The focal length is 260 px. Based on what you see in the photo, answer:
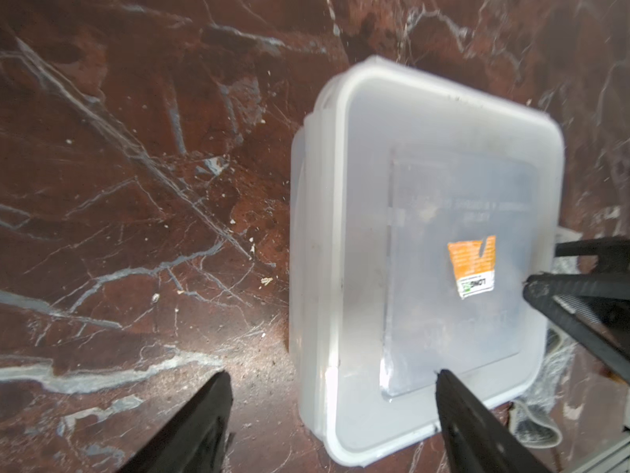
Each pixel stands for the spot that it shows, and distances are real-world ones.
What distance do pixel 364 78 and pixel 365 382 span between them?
127mm

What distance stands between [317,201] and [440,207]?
0.069 metres

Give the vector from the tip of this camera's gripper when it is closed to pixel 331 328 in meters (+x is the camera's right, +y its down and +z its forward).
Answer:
(0.000, -0.014, 0.017)

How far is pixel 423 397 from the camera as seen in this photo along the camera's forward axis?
0.460 feet

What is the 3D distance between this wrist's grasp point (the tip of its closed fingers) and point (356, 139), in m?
0.095

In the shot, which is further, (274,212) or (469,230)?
(274,212)

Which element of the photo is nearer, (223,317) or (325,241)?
(325,241)

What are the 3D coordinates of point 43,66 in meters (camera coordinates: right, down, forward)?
(-0.126, -0.075, 0.133)

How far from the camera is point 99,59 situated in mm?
140

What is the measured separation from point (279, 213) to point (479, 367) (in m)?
0.154

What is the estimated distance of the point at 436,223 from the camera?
0.440 ft

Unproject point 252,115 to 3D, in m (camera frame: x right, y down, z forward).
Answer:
(-0.038, -0.071, 0.168)

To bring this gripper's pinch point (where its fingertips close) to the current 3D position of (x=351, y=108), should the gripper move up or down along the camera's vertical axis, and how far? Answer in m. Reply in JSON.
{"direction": "up", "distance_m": 0.100}

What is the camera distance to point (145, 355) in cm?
16.0

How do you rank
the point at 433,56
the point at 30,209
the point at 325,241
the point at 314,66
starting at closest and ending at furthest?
the point at 325,241
the point at 30,209
the point at 314,66
the point at 433,56

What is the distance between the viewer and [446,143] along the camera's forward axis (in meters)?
0.131

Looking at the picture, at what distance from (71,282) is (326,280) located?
0.133 metres

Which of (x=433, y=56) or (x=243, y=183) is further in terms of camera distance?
(x=433, y=56)

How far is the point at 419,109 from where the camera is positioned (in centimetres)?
12.2

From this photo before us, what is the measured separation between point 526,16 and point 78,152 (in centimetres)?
39.2

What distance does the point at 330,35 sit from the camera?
18.1 cm

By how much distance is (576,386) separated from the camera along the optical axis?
373 millimetres

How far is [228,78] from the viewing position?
161 millimetres

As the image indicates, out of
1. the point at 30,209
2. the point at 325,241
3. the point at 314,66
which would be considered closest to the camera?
the point at 325,241

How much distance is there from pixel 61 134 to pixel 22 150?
17mm

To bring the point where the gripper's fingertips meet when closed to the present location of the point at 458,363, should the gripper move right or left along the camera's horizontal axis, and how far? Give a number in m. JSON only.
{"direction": "right", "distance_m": 0.075}

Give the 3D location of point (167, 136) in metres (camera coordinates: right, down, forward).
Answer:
(-0.081, -0.052, 0.153)
